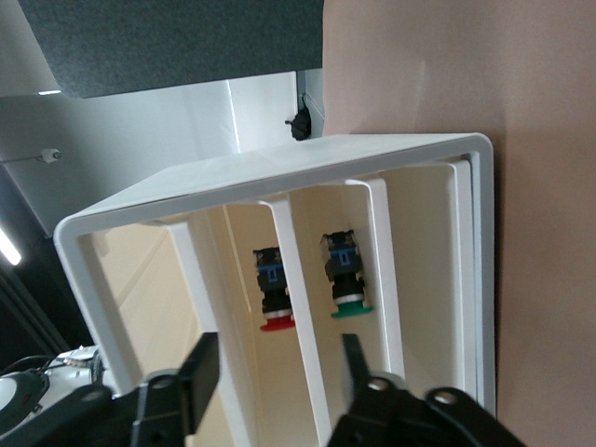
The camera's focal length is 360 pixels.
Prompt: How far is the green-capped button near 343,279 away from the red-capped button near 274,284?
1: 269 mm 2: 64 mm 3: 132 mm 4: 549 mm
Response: 2: 64 mm

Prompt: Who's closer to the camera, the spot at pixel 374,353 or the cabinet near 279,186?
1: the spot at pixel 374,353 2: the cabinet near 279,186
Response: 2: the cabinet near 279,186

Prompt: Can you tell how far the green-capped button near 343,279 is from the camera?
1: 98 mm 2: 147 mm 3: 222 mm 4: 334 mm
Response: 4: 334 mm

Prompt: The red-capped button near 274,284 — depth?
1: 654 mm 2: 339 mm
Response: 2: 339 mm

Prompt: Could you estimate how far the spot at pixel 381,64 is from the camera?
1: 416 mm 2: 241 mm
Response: 1: 416 mm

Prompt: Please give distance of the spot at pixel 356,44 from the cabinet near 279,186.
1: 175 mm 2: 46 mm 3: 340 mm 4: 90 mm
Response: 3: 340 mm

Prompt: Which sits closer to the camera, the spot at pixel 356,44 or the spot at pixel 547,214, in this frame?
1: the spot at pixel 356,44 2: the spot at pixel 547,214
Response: 2: the spot at pixel 547,214

